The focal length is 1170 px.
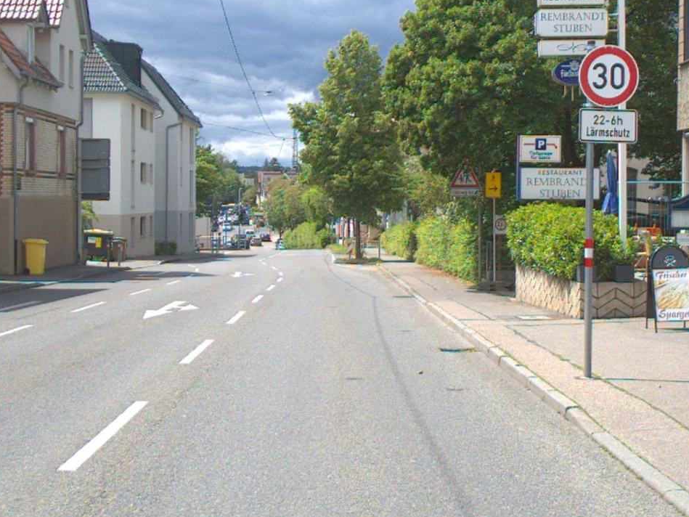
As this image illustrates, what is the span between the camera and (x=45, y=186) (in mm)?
40268

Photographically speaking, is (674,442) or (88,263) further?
(88,263)

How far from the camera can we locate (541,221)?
72.7 feet

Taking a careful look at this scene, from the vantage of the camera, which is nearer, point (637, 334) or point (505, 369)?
point (505, 369)

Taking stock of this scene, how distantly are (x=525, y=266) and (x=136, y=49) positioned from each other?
43581mm

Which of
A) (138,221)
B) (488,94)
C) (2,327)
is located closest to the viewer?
(2,327)

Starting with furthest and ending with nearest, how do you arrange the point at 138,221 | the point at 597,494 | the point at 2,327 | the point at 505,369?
the point at 138,221
the point at 2,327
the point at 505,369
the point at 597,494

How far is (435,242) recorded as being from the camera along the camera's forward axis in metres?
45.0

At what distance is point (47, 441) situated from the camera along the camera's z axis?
861cm

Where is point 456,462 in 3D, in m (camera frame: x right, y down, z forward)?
(0.77, 1.32, 8.03)

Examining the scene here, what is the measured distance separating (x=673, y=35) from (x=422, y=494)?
23.1 meters

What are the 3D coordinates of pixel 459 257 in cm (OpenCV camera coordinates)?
(348, -4, 3532)

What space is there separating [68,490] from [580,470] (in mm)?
3308

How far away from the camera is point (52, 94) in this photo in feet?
133

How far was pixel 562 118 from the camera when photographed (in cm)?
3175

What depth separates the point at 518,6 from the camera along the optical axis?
91.8 feet

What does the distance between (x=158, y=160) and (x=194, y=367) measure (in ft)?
207

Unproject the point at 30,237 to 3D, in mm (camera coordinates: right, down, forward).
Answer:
(-10131, -646, 38136)

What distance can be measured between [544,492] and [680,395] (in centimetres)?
389

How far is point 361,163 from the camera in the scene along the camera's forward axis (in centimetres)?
5769

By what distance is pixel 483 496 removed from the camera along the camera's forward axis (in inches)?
271

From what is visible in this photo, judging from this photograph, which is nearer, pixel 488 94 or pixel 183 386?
pixel 183 386

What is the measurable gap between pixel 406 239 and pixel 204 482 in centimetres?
5820
